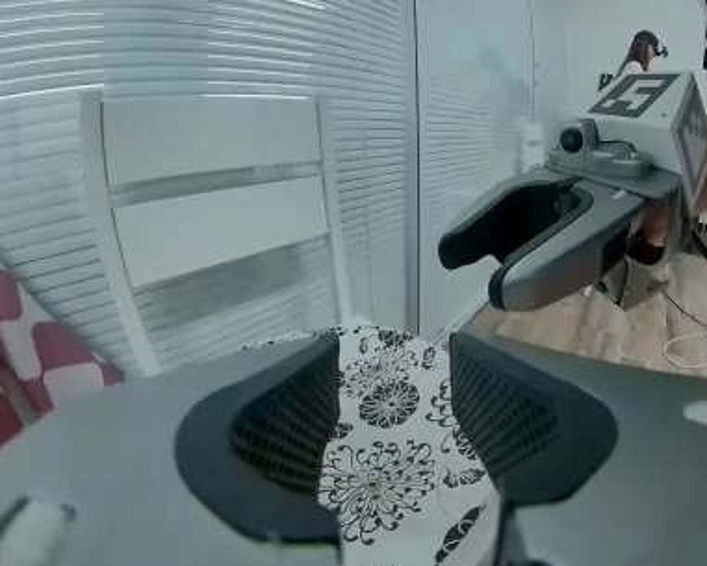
Input: Give me the range from the camera to the white chair located at (210,214). [millimeters] Roughly is fine. Digits only.
Output: 367
Input: checking depth order, pixel (357,91) or pixel (537,19) nearer the camera?
Output: pixel (357,91)
Input: depth from camera for pixel (416,299)
[millimeters] Roughly is fine. Digits only.
Output: 909
Input: How much deeper does pixel (398,71) sit in the image than pixel (559,232)? [millimeters] Roughly is fine. Digits only.
Output: 438
Input: Work out which of pixel (169,23) and pixel (470,186) is closer to the camera.
Output: pixel (169,23)
Input: How far do you reckon pixel (398,71) is from the white chair located at (210,214)? [millimeters] Roughly is fine. Digits only.
Output: 562
